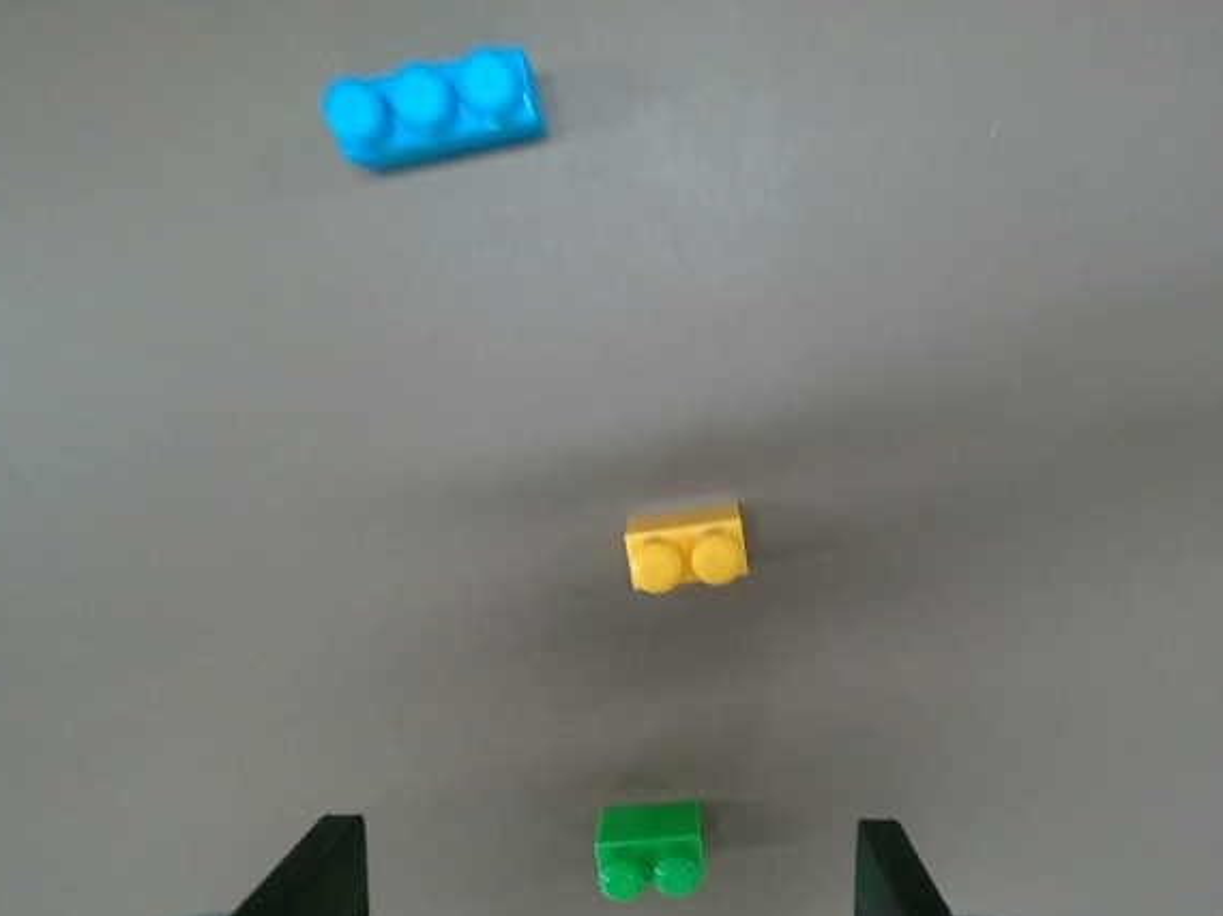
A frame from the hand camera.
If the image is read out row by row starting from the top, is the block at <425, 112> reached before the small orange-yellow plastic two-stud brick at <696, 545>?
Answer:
Yes
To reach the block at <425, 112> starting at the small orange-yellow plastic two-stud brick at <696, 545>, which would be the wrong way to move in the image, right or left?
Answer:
Right
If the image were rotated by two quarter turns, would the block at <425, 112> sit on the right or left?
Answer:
Right
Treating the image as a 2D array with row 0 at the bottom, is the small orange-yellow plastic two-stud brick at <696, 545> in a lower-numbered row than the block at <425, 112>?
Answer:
Yes
